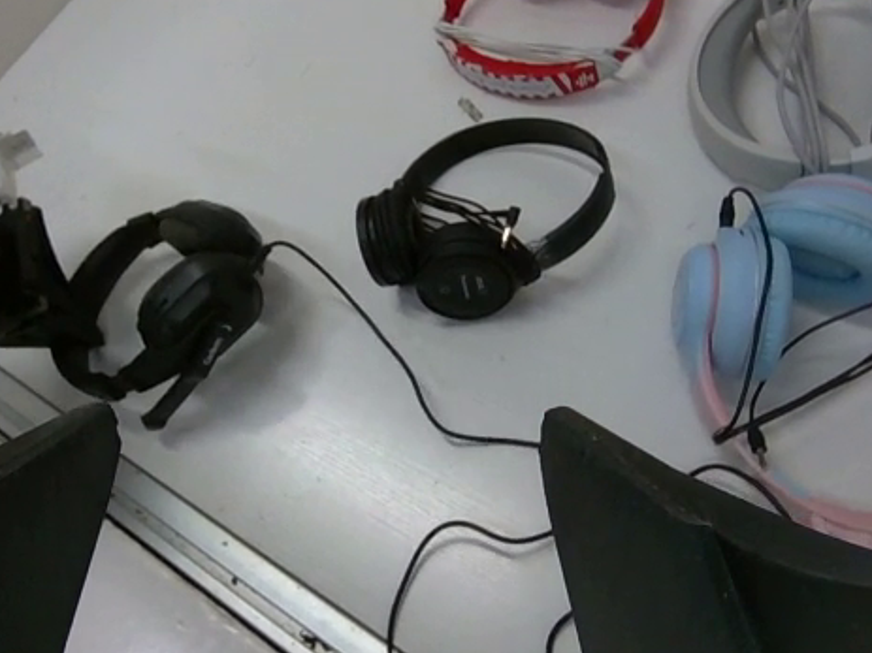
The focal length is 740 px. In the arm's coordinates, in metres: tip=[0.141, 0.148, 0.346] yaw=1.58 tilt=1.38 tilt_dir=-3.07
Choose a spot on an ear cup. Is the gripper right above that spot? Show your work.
Ear cup: at (850, 243)
Going straight down, the gripper lands at: (523, 620)
Gap right in the image: about 0.204 m
Gap up in the image: about 0.179 m
Image right, in the arm's axes = (cos(yaw), sin(yaw)) = (cos(1.58), sin(1.58)) = (-0.009, 1.000)
Image up, in the arm's axes = (-sin(yaw), cos(yaw)) = (-1.000, -0.009)
Move = gap right * image right + gap up * image up = 0.204 * (-0.009, 1.000) + 0.179 * (-1.000, -0.009) = (-0.181, 0.202) m
Target = tip + move = (0.141, 0.148) + (-0.181, 0.202) = (-0.040, 0.350) m
Length of the move = sqrt((-0.181)^2 + 0.202^2) = 0.271 m
Lined up (within 0.02 m)? 0.271 >= 0.02, so no
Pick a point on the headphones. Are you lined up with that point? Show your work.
Headphones: at (464, 266)
Going straight down, the gripper lands at: (523, 620)
Gap right in the image: about -0.011 m
Gap up in the image: about 0.212 m
Image right, in the arm's axes = (cos(yaw), sin(yaw)) = (cos(1.58), sin(1.58)) = (-0.009, 1.000)
Image up, in the arm's axes = (-sin(yaw), cos(yaw)) = (-1.000, -0.009)
Move = gap right * image right + gap up * image up = -0.011 * (-0.009, 1.000) + 0.212 * (-1.000, -0.009) = (-0.212, -0.013) m
Target = tip + move = (0.141, 0.148) + (-0.212, -0.013) = (-0.071, 0.135) m
Length of the move = sqrt((-0.212)^2 + (-0.013)^2) = 0.212 m
Lined up (within 0.02 m)? 0.212 >= 0.02, so no
